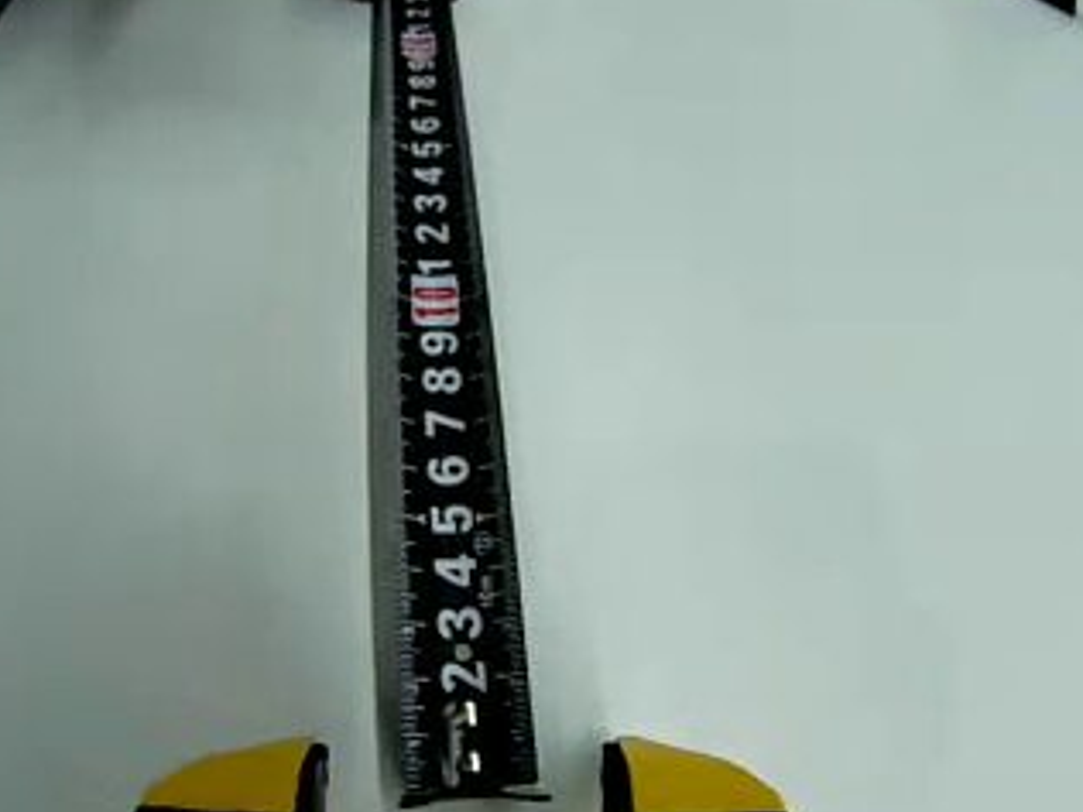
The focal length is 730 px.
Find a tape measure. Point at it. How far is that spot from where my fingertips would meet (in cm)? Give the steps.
Where the fingertips would meet: at (483, 713), depth ≈ 12.5 cm
Tape measure: at (450, 601), depth ≈ 12.7 cm
Ahead = object depth - fingertip depth = 12.7 - 12.5 = 0.2 cm
Right of the fingertips ≈ -0.6 cm
Down from the fingertips ≈ -2.2 cm
Distance = √(ahead² + right² + down²) = √(0.2² + (-0.6)² + (-2.2)²) = 2.3 cm
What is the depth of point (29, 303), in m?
0.167
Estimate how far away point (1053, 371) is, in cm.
17.9
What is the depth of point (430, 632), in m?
0.124
